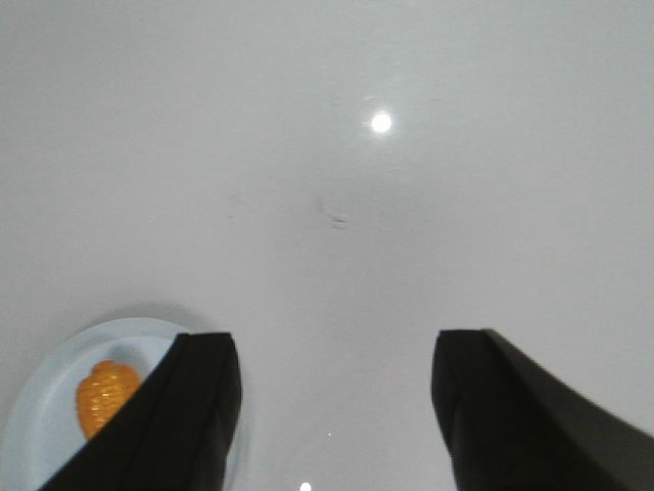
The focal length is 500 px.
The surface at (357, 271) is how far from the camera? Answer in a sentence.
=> I'd estimate 40.7 centimetres.
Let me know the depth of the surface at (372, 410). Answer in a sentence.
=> The depth is 37.9 centimetres.
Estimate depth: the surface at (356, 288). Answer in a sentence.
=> I'd say 40.3 centimetres.
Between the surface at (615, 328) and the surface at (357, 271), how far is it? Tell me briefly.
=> Just about 19.7 centimetres.
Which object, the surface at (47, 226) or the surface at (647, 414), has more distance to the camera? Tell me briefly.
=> Probably the surface at (47, 226).
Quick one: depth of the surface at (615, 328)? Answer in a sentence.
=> Its depth is about 38.0 centimetres.
